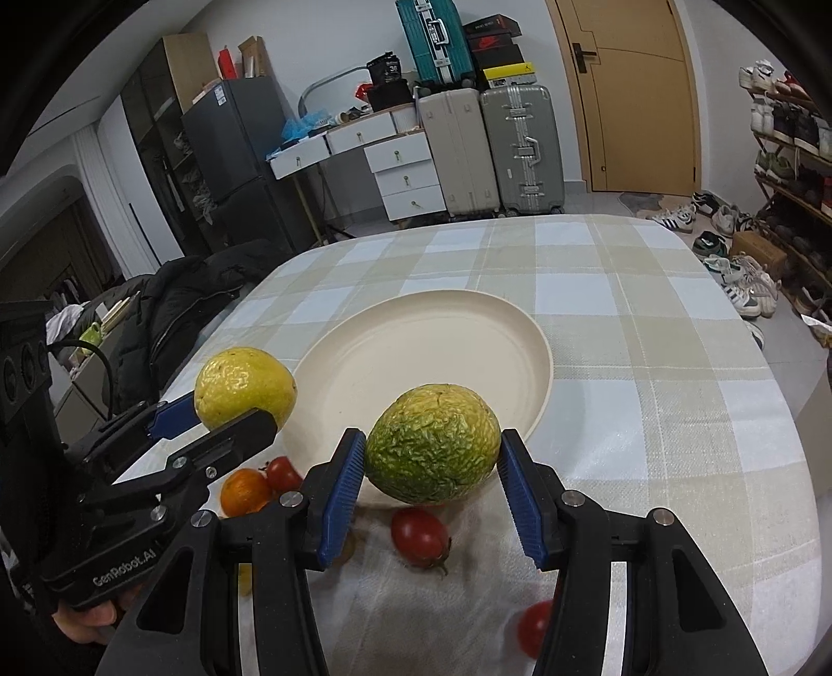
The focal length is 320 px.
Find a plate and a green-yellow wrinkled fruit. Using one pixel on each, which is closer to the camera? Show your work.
Plate: at (478, 341), depth ≈ 25.0 cm
Green-yellow wrinkled fruit: at (434, 444), depth ≈ 9.8 cm
Depths: 9.8 < 25.0
Closer: green-yellow wrinkled fruit
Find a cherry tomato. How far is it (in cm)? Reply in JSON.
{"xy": [420, 536], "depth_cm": 13.5}
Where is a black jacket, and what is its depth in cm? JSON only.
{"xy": [189, 289], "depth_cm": 63.9}
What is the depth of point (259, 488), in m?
0.169
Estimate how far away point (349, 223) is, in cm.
217.9
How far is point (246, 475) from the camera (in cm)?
17.3
